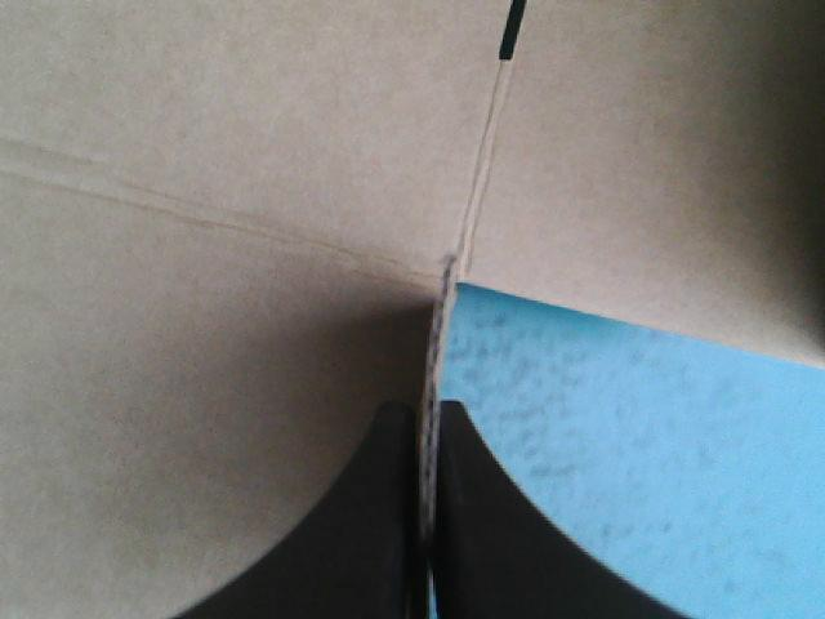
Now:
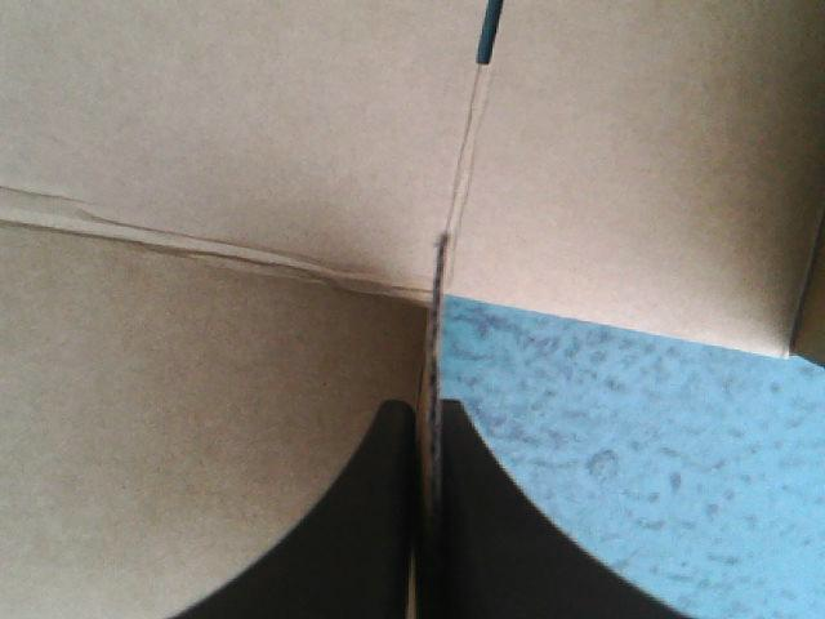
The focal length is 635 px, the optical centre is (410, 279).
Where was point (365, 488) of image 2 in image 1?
on the gripper
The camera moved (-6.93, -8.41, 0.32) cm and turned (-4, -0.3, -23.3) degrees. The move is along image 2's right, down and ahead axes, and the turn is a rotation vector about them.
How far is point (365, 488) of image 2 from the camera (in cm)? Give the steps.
Match in image 1: it moves with the camera, so can't triangulate
Depth ≈ 8.7 cm
